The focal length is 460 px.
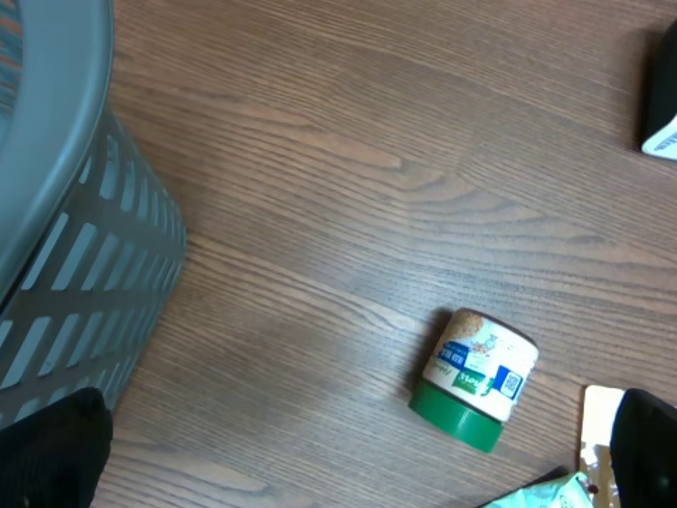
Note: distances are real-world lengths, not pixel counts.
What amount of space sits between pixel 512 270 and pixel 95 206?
321 millimetres

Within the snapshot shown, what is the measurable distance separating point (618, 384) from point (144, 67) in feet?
1.571

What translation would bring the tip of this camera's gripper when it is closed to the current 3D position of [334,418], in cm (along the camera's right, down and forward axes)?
(-0.2, 9.6, 26.7)

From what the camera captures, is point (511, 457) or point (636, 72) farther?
point (636, 72)

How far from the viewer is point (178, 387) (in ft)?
1.179

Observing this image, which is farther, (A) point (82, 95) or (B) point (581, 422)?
(B) point (581, 422)

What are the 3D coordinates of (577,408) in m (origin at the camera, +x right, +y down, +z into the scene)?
(0.195, 0.126, 0.370)

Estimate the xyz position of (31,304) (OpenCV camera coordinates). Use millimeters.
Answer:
(-99, 16, 147)

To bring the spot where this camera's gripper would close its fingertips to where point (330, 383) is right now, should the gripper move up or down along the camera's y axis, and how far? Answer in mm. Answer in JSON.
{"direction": "down", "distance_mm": 69}

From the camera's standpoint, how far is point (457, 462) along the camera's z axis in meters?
0.363

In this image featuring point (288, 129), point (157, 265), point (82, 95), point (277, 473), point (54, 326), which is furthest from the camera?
point (288, 129)

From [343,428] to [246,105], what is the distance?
0.912 ft

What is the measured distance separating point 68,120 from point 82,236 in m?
0.075

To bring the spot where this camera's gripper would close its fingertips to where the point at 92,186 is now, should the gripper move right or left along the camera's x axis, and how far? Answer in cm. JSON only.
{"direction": "left", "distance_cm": 8.4}

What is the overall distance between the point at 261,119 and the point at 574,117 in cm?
27.4

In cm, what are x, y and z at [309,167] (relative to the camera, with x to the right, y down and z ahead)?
(-2.4, -7.3, 38.5)

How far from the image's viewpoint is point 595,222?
0.391m

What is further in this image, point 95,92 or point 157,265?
point 157,265

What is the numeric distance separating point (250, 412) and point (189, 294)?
0.106m

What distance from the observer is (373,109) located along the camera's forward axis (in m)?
0.394

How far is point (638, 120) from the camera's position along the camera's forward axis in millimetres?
404

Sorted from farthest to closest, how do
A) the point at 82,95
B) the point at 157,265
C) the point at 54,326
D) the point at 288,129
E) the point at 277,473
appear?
the point at 288,129, the point at 277,473, the point at 157,265, the point at 54,326, the point at 82,95

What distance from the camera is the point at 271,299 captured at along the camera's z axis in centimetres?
37.1

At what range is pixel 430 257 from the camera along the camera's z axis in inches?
15.00

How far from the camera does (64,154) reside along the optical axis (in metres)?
0.098

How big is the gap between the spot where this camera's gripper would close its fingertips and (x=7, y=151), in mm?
89

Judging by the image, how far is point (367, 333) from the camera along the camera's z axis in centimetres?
37.1
